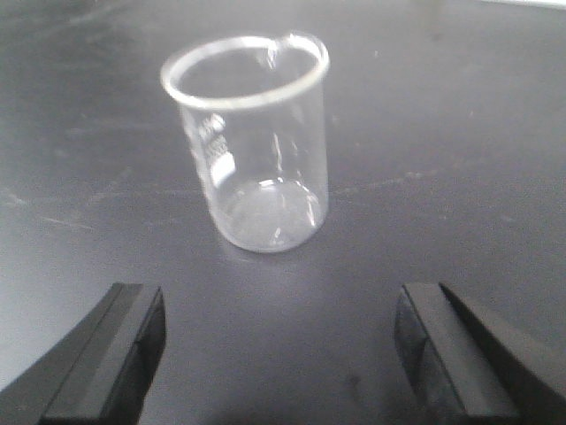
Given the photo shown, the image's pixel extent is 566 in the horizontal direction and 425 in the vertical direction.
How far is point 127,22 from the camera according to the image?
0.439 m

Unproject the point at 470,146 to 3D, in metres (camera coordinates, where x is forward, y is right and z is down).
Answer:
(0.227, 0.098, -0.026)

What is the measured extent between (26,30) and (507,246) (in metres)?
0.480

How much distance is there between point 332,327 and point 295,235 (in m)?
0.041

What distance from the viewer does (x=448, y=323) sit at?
0.096 meters

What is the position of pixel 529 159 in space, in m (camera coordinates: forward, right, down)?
(0.215, 0.121, -0.018)

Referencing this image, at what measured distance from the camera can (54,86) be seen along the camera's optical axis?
13.12 inches

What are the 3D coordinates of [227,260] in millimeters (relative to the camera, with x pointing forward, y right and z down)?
(180, -22, 26)

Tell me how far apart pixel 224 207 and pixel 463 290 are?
0.321 feet

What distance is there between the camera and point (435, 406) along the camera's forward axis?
0.085 m

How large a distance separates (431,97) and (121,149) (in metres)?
0.189

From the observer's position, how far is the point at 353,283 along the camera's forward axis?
16.6 cm

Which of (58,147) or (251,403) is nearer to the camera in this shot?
(251,403)

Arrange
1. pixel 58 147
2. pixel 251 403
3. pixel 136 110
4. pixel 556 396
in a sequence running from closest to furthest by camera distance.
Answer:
pixel 556 396 < pixel 251 403 < pixel 58 147 < pixel 136 110

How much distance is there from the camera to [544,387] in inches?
2.66

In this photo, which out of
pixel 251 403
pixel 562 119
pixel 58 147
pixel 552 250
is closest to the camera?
pixel 251 403

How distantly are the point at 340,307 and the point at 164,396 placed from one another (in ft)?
0.216

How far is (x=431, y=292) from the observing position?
0.108m

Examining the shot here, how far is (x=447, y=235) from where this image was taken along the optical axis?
7.12 inches

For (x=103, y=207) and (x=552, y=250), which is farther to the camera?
(x=103, y=207)

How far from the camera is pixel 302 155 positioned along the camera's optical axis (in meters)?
0.176

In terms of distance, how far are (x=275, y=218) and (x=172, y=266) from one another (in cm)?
4.7

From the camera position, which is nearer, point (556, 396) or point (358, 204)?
point (556, 396)
